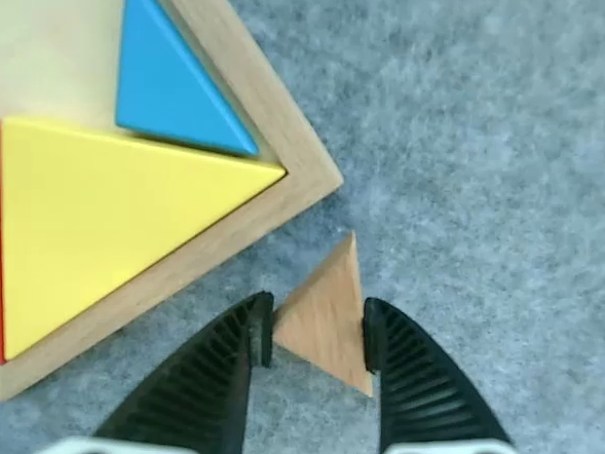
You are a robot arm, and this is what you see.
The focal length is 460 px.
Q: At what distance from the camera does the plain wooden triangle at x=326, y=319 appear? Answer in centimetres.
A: 11.3cm.
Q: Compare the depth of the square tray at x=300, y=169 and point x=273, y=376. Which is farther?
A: Point x=273, y=376.
